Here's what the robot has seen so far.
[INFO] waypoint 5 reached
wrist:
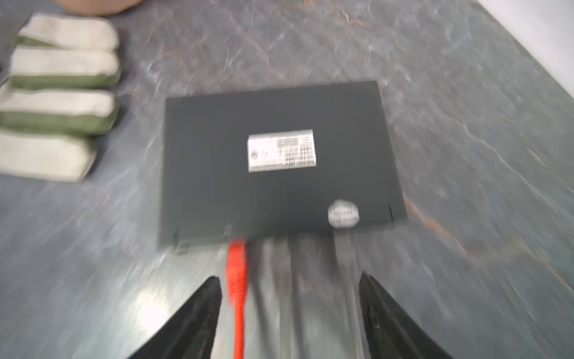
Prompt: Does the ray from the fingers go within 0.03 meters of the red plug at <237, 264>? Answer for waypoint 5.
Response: no

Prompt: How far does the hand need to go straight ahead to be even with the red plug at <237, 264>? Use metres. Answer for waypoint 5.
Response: 0.033 meters

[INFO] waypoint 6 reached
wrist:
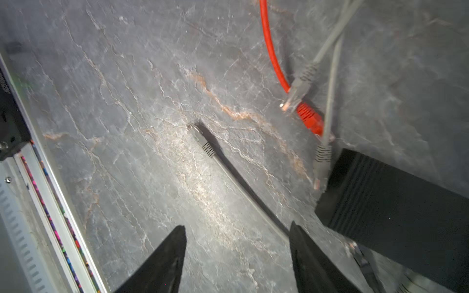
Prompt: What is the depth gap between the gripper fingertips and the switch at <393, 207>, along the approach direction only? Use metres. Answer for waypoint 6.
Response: 0.034 meters

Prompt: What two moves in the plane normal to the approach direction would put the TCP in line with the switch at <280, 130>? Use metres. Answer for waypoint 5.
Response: 0.005 meters to the left, 0.047 meters up

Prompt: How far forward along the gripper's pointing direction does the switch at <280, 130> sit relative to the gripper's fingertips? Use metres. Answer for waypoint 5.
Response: 0.083 meters

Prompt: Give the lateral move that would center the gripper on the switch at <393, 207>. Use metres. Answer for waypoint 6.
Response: 0.130 meters to the right

